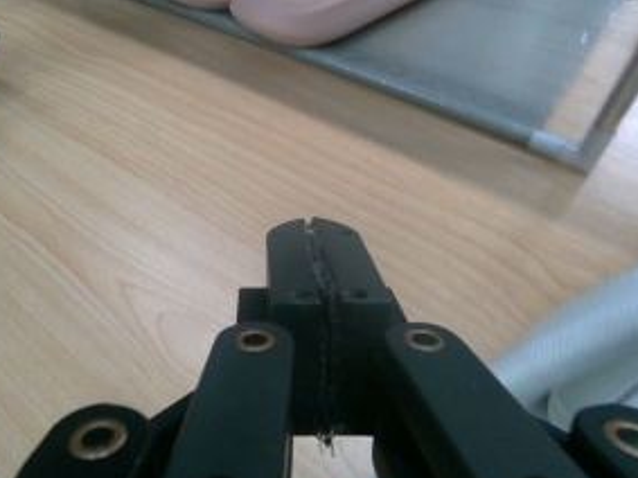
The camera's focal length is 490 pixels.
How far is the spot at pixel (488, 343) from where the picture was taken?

8.8 in

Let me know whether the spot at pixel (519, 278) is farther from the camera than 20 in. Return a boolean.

false

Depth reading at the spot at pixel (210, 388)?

2.4 in

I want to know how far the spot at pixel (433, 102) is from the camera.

12.2 in

